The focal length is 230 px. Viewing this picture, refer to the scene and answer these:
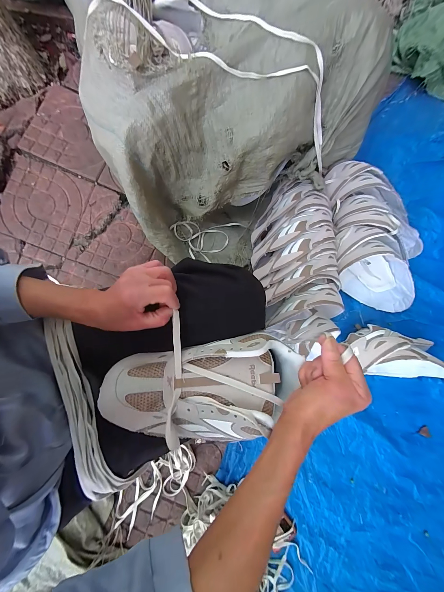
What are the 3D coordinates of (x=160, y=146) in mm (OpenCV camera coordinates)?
(-128, -313, 491)

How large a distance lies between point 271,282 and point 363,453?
51.8 cm

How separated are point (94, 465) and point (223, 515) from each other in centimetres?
17.6

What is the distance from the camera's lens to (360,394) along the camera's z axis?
0.231 m

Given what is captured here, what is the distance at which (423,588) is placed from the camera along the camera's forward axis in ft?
1.828

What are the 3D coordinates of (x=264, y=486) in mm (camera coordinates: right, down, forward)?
(38, 171, 210)

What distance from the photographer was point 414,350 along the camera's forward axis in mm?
549

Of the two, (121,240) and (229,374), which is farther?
(121,240)

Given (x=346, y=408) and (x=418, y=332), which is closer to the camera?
(x=346, y=408)

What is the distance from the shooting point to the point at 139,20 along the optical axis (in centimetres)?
43.0

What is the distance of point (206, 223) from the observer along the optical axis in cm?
74.1

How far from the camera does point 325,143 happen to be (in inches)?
21.32

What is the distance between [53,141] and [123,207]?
0.965ft

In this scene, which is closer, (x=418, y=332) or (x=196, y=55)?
(x=196, y=55)

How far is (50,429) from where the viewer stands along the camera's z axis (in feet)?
0.914

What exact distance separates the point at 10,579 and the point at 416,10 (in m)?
1.830

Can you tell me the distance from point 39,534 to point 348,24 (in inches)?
36.15

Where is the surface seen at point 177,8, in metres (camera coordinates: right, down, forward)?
(-0.088, -0.571, 0.466)

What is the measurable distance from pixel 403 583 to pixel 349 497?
0.203 meters

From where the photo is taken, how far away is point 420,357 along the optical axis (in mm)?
534

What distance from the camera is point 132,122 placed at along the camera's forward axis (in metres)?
0.456

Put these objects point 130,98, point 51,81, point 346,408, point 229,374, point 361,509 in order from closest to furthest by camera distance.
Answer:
point 346,408
point 229,374
point 130,98
point 361,509
point 51,81

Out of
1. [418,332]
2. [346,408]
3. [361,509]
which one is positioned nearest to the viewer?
[346,408]
